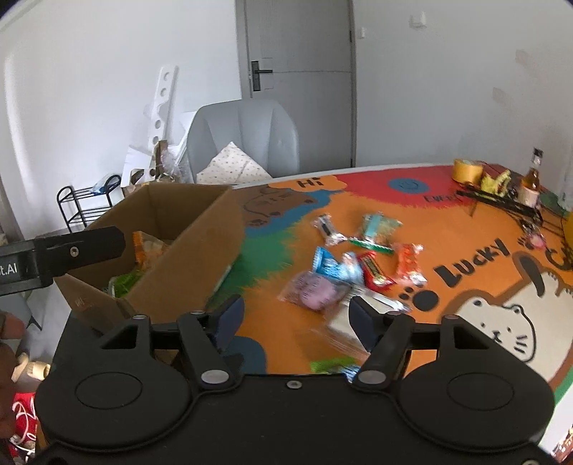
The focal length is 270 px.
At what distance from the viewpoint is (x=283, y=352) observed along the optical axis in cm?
24.7

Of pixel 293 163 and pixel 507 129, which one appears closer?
pixel 507 129

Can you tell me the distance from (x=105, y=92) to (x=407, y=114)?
7.096 ft

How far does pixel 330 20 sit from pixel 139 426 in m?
2.32

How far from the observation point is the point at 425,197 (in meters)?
0.52

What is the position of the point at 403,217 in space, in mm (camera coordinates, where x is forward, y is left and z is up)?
(453, -196, 34)

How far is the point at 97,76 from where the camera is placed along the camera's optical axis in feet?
4.44

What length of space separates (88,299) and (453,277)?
16.85 inches

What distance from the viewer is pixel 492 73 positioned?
0.69 metres

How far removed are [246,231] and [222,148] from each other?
0.81 meters

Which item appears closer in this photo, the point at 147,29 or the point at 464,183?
the point at 464,183

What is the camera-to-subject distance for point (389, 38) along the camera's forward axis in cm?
126.9

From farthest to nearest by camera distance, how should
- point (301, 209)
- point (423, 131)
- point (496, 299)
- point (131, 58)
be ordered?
1. point (131, 58)
2. point (423, 131)
3. point (301, 209)
4. point (496, 299)

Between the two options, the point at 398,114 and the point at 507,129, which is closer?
the point at 507,129

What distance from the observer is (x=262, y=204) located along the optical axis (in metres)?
0.52

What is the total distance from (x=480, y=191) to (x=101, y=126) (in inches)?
92.61

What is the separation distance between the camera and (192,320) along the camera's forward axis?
0.09 m

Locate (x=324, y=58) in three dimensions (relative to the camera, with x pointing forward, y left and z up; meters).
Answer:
(1.743, -0.233, 1.380)

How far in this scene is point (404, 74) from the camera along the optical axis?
126.8 centimetres

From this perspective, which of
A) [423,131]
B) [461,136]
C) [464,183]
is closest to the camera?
[464,183]

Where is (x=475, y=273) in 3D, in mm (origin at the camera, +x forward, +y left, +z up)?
(315, -256, -53)

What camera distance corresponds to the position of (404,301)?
29.1 cm

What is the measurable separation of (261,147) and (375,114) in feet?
3.45
